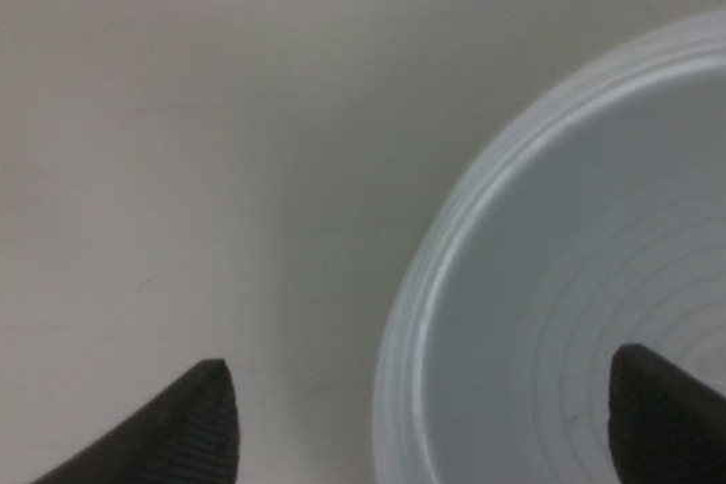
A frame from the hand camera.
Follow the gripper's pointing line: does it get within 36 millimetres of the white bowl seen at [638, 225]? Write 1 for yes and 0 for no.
0
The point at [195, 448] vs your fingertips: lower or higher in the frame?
Lower.
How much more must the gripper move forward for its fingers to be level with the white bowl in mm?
Around 42 millimetres.
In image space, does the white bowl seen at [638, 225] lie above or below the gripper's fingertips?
Above.
